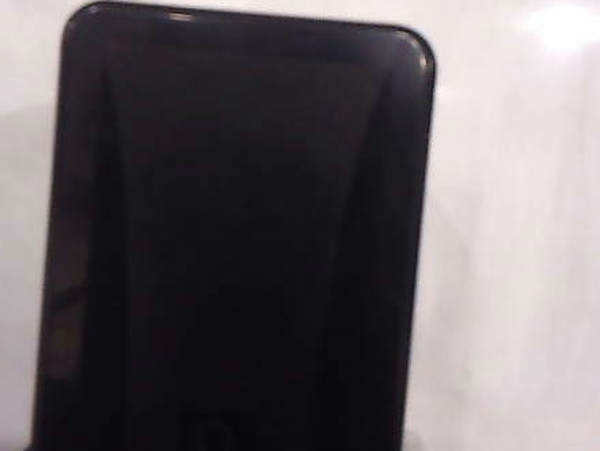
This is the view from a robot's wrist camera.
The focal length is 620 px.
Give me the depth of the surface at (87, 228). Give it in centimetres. 8.0 centimetres
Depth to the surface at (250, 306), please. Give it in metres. 0.083 metres
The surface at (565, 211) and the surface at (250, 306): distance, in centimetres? 9.8 centimetres
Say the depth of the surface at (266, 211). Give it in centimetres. 8.3 centimetres
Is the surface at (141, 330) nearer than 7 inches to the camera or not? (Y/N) Y
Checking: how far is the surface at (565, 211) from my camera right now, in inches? 5.9 inches
